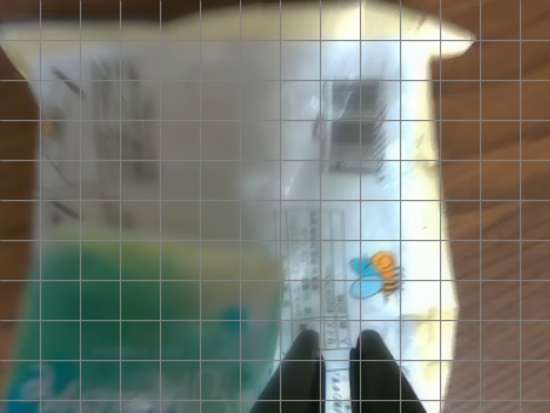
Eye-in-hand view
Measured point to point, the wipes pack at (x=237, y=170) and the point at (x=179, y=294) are 35 mm apart.
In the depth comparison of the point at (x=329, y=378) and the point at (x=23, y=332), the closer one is the point at (x=23, y=332).
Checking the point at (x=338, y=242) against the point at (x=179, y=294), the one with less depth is the point at (x=179, y=294).
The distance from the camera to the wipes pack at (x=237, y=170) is 127 mm.
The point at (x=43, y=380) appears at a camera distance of 100 mm.
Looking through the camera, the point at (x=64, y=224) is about 123 mm away.
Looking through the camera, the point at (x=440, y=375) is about 134 mm away.
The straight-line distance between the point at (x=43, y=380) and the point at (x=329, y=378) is 68 mm.
